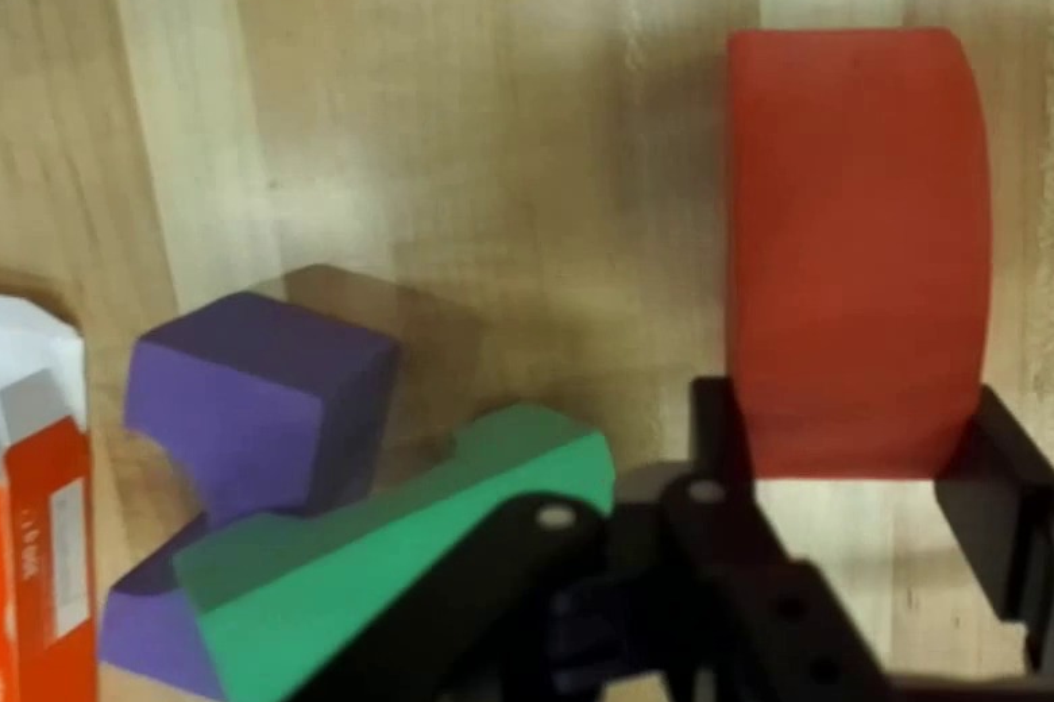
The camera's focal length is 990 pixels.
If a divider is placed between the green block located at (x=288, y=579) and the red block located at (x=858, y=134), on which side of it in the image does the red block located at (x=858, y=134) end up, right or left?
Answer: right
After turning the image a quarter turn clockwise, would the green block located at (x=288, y=579) sit above or below the red block located at (x=858, y=134)?
Answer: above
